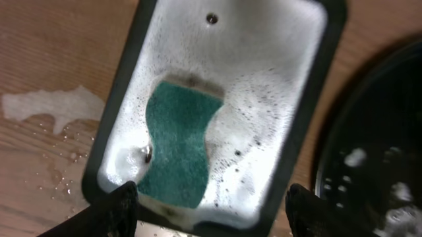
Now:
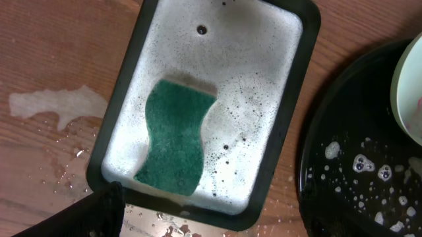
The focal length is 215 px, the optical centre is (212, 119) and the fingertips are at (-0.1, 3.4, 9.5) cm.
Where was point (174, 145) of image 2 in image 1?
[176, 154]
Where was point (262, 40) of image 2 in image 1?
[279, 32]
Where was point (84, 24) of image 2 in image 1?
[80, 17]
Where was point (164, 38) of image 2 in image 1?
[169, 31]
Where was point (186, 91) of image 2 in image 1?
[189, 94]
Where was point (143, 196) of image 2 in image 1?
[145, 209]
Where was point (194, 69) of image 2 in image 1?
[203, 65]
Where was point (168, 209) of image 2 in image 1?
[171, 223]
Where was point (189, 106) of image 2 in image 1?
[193, 111]
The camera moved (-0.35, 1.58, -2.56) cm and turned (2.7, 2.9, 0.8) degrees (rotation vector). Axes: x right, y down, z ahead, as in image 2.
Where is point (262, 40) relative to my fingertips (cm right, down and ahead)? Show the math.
In image 1: (279, 32)
Lens distortion: small
With the camera's turn undone = (279, 32) rotated by (-2.7, -2.9, -0.8) degrees = (265, 44)
Parallax in y = 44 - 40 = 4 px, too small to triangulate
Depth by eye ~ 25.7 cm
Right of the camera = (x - centre x) * depth / focal length = (262 - 212) * 25.7 / 215 = 6.0 cm
Down from the camera = (y - centre y) * depth / focal length = (40 - 119) * 25.7 / 215 = -9.4 cm
From the fingertips = (right, down, depth) - fingertips = (6.0, -9.4, 25.7) - (-0.1, 3.4, 9.5) = (6.1, -12.8, 16.2) cm
If I closed now, would that point be between the fingertips? no
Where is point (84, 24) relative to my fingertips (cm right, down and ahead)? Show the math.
In image 1: (80, 17)
Lens distortion: small
With the camera's turn undone = (80, 17) rotated by (-2.7, -2.9, -0.8) degrees = (66, 28)
Parallax in x = 66 - 84 = -18 px
Pixels from centre = 66 - 212 = -146 px
Depth = (focal length * move right - pixels from centre * move ahead) / parallax = (215 * (-0.35) - (-146) * (-2.56)) / (-18) = (-75.25 - 373.76) / (-18) = -449.01 / (-18) = 24.9 cm
Right of the camera ~ -15.0 cm
Down from the camera ~ -11.1 cm
From the fingertips = (right, down, depth) - fingertips = (-15.0, -11.1, 24.9) - (-0.1, 3.4, 9.5) = (-14.9, -14.5, 15.4) cm
If I closed now, would that point be between the fingertips? no
